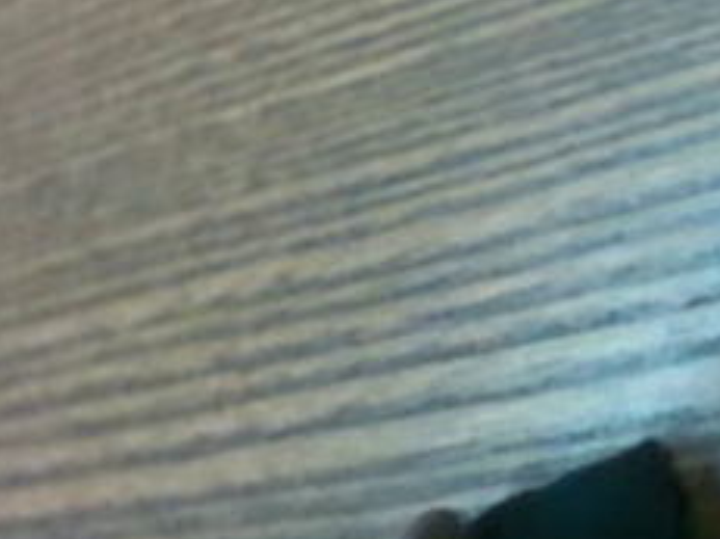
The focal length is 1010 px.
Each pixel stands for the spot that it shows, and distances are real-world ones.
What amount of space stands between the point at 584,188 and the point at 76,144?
0.240ft

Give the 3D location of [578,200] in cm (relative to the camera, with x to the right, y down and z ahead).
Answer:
(2.5, -0.8, 11.4)

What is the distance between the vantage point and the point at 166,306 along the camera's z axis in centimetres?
13.7

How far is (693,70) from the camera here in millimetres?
110

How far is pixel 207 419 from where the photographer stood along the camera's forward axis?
131mm

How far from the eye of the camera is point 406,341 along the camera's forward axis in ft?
0.396

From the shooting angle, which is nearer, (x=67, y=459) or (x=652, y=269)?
(x=652, y=269)

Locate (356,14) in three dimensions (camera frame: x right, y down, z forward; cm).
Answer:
(0.0, -3.3, 13.2)

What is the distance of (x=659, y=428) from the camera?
0.105 metres

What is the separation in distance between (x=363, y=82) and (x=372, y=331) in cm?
3.2

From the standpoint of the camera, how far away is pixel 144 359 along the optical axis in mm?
137

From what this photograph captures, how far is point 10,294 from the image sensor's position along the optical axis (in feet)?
0.489

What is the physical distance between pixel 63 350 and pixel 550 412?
0.067 meters

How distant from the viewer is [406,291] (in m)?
0.122

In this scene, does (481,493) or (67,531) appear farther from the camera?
(67,531)

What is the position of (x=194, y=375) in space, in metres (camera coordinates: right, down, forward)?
(-0.019, 0.013, 0.133)

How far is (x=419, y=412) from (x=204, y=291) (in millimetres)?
34

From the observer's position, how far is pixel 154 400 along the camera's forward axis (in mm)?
135

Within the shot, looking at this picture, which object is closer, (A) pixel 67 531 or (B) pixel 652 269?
(B) pixel 652 269

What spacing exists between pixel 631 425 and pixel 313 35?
2.57 inches
